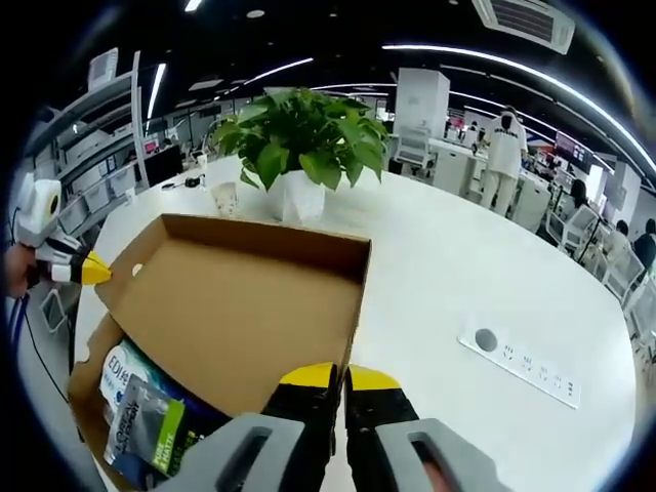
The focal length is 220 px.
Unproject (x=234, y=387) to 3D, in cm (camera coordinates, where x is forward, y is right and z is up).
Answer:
(12.5, -7.6, -8.9)

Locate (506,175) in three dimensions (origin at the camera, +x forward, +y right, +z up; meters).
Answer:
(1.720, 1.864, 0.990)

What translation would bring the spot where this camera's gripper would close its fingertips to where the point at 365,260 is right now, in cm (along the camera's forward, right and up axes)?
(5.7, 1.1, 5.9)

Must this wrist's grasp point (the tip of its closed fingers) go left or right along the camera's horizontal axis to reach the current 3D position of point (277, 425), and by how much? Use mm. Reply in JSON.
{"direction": "left", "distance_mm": 31}

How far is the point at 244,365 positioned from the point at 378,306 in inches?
8.27

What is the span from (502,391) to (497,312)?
0.475ft

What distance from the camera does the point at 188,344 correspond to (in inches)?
5.68

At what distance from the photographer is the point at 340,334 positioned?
157 mm

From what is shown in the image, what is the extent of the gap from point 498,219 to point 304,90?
27.23 inches

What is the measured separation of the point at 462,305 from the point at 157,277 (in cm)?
43.5

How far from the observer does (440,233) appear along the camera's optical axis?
0.477 meters

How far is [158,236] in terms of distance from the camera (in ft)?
0.730

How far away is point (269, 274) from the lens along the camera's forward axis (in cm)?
19.6

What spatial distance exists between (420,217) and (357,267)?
0.414m

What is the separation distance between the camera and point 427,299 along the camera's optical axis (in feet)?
1.033

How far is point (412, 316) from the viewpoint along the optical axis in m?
0.290

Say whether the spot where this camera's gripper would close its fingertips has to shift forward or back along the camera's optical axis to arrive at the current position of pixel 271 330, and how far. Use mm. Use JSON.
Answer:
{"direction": "forward", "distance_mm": 30}

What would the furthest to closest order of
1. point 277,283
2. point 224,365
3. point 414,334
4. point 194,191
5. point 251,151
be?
1. point 194,191
2. point 251,151
3. point 414,334
4. point 277,283
5. point 224,365

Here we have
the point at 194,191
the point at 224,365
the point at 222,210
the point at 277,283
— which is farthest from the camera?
the point at 194,191

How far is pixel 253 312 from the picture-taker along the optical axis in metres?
0.169

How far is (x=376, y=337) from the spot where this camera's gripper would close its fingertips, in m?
0.146

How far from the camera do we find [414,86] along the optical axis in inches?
142.57

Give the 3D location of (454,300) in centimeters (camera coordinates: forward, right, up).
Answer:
(31.3, 18.7, -5.9)

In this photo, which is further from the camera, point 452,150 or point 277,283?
point 452,150

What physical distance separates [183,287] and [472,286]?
1.413 ft

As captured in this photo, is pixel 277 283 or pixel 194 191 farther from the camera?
pixel 194 191
